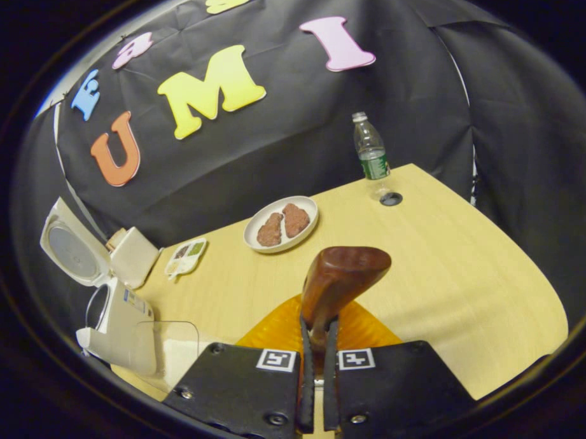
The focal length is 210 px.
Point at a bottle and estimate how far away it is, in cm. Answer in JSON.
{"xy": [370, 149], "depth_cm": 38.9}
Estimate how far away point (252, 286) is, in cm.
36.9
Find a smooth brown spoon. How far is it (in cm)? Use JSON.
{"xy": [339, 280], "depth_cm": 7.5}
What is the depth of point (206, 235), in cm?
63.8
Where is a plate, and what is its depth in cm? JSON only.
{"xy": [281, 226], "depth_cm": 51.2}
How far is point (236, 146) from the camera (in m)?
0.606
